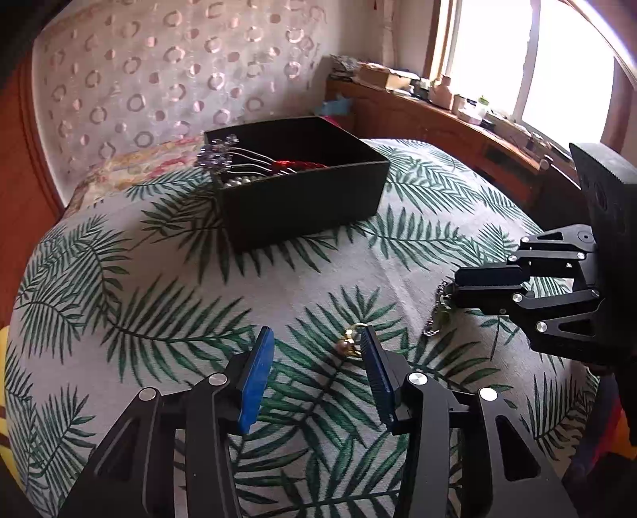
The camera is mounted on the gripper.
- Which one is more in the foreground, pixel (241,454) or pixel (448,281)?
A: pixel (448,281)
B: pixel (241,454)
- B
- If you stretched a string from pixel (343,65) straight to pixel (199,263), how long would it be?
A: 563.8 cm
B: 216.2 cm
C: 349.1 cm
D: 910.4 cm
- B
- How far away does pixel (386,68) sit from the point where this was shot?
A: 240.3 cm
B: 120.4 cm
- B
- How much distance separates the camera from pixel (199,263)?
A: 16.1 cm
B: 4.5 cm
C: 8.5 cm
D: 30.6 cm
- A
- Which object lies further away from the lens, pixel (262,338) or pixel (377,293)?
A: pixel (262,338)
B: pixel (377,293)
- B
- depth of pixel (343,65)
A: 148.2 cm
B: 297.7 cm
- A
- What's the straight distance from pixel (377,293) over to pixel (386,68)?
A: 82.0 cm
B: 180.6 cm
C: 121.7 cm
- B
